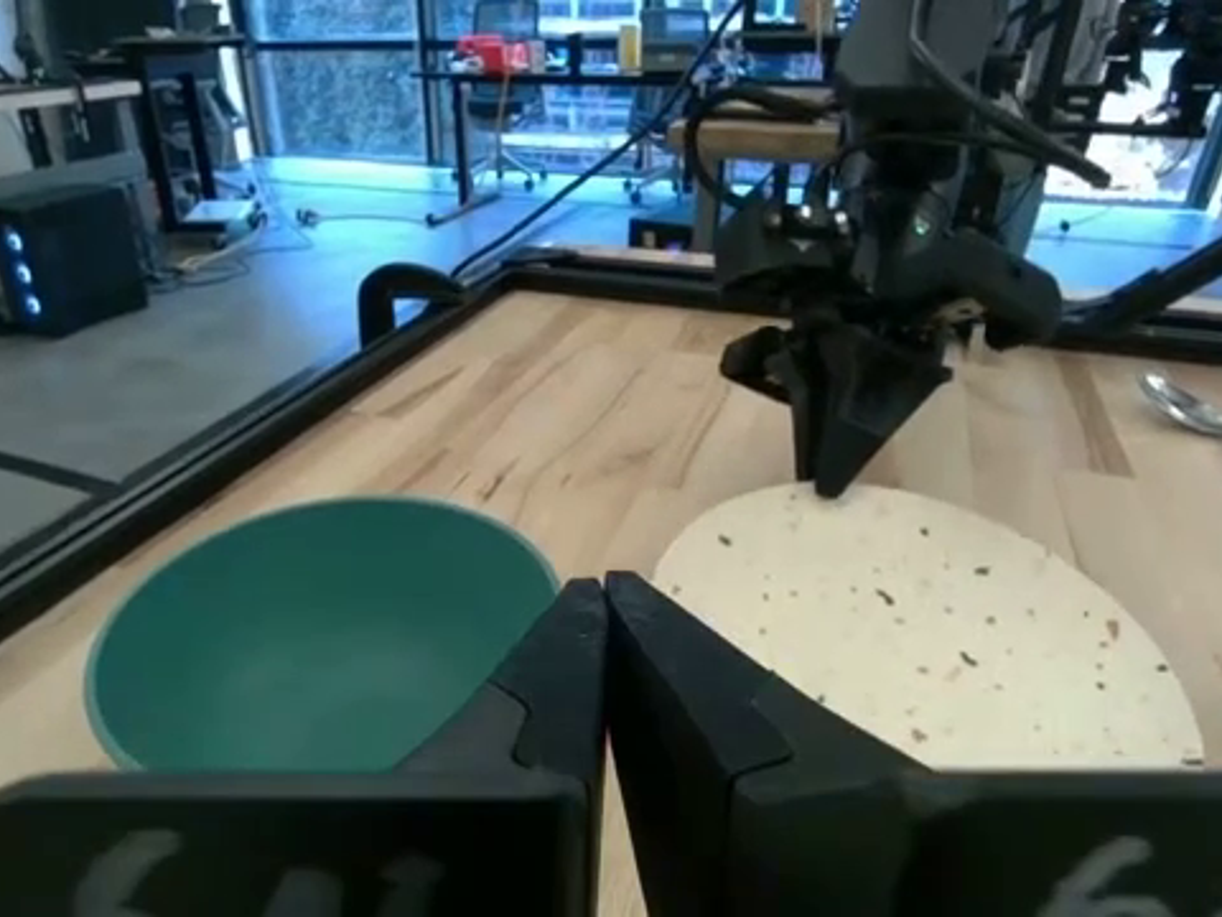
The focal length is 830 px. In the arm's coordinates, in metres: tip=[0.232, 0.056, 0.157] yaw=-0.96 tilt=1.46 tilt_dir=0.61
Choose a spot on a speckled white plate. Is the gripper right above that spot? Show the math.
Speckled white plate: at (907, 610)
Spot straight below the gripper: below the image
Error right in the image: about 0.157 m
Error up in the image: about 0.198 m
Image right, in the arm's axes = (cos(yaw), sin(yaw)) = (cos(-0.96), sin(-0.96)) = (0.574, -0.819)
Image up, in the arm's axes = (-sin(yaw), cos(yaw)) = (0.819, 0.574)
Move = error right * image right + error up * image up = 0.157 * (0.574, -0.819) + 0.198 * (0.819, 0.574) = (0.252, -0.015) m
New position = tip + move = (0.232, 0.056) + (0.252, -0.015) = (0.484, 0.041) m
Length of the move = sqrt(0.252^2 + (-0.015)^2) = 0.252 m
Lined up (within 0.02 m)? 0.252 >= 0.02, so no
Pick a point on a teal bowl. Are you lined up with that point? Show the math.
Teal bowl: at (319, 632)
Spot straight below the gripper: below the image
Error right in the image: about -0.088 m
Error up in the image: about 0.170 m
Image right, in the arm's axes = (cos(yaw), sin(yaw)) = (cos(-0.96), sin(-0.96)) = (0.574, -0.819)
Image up, in the arm's axes = (-sin(yaw), cos(yaw)) = (0.819, 0.574)
Move = error right * image right + error up * image up = -0.088 * (0.574, -0.819) + 0.170 * (0.819, 0.574) = (0.089, 0.170) m
New position = tip + move = (0.232, 0.056) + (0.089, 0.170) = (0.321, 0.226) m
Length of the move = sqrt(0.089^2 + 0.170^2) = 0.192 m
Lined up (within 0.02 m)? 0.192 >= 0.02, so no
